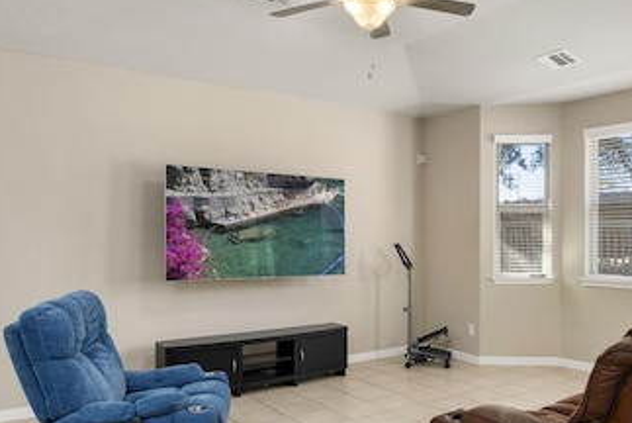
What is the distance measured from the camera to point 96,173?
16.9 ft

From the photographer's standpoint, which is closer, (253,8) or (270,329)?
(253,8)

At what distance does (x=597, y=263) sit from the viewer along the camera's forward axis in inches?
214

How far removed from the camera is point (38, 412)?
321 centimetres

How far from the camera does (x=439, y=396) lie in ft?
16.0

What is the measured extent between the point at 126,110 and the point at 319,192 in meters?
1.78

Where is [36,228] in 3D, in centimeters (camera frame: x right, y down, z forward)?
(-204, 13, 495)

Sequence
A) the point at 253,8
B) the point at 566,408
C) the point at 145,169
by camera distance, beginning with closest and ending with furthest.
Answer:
1. the point at 566,408
2. the point at 253,8
3. the point at 145,169

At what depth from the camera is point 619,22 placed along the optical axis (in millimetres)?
3916

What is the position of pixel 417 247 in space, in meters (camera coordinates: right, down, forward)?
(1.19, 0.42, 6.74)

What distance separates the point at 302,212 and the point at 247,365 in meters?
1.48

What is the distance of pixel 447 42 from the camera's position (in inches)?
191

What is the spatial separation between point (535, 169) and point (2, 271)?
4741mm

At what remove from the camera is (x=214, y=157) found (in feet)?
18.4

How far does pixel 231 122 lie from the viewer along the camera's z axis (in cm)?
570

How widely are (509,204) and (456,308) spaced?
1.27m

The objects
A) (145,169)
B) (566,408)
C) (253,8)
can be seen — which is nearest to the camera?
(566,408)

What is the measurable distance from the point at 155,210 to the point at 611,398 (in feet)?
13.8

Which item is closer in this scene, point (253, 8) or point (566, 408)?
point (566, 408)

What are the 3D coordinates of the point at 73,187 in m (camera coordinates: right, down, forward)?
(-1.83, -0.19, 5.07)

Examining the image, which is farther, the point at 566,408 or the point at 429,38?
the point at 429,38

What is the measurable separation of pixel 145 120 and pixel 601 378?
4366 millimetres

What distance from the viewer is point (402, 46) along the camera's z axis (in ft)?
16.8
